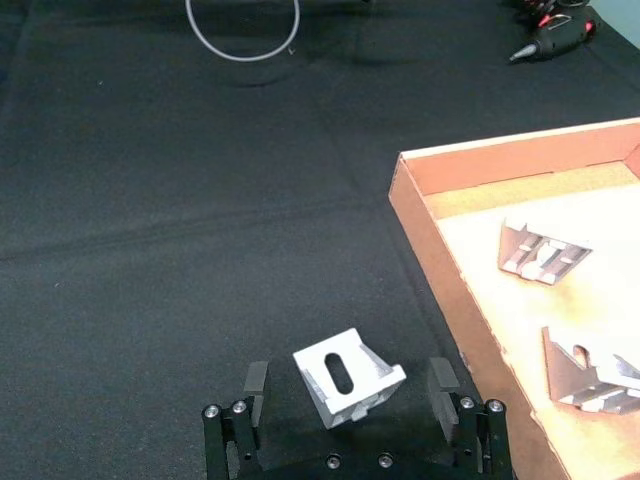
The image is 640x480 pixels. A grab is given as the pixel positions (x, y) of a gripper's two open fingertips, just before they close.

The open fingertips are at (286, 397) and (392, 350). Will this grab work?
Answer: Yes

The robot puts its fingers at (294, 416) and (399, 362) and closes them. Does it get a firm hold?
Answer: Yes

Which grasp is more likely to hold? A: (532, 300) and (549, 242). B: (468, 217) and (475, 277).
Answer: A

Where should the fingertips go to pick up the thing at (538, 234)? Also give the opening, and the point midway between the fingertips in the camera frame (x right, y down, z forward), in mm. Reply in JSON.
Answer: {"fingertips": [[486, 210], [564, 310]], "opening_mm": 73, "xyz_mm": [120, 9, 232]}

